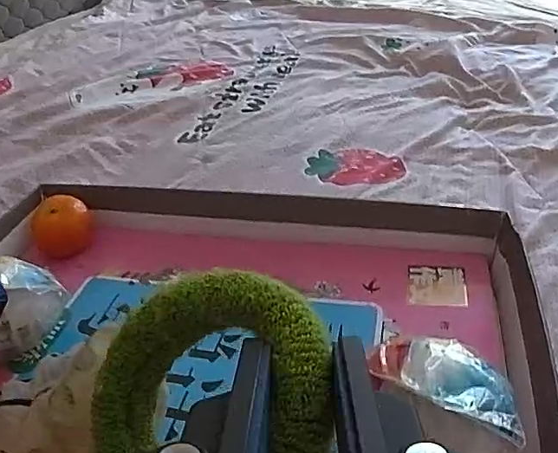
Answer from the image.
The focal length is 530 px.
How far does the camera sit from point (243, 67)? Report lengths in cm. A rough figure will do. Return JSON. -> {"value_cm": 59}
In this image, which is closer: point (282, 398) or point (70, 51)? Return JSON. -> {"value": "point (282, 398)"}
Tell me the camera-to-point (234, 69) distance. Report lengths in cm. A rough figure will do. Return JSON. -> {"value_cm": 58}
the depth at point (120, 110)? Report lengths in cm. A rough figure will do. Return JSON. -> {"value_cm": 50}
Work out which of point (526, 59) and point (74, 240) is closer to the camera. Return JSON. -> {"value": "point (74, 240)"}
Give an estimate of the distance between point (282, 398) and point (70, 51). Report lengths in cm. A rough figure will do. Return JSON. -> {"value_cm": 68}
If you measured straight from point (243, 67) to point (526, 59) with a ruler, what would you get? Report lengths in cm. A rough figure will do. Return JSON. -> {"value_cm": 35}
